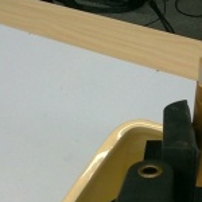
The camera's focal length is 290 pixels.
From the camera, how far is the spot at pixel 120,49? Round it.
42 cm
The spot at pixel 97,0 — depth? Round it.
169 cm
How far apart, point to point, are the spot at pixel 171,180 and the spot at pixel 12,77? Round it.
34 cm
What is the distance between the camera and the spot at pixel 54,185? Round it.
27 cm
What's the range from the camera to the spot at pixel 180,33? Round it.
146 cm
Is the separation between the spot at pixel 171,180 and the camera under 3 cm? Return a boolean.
False
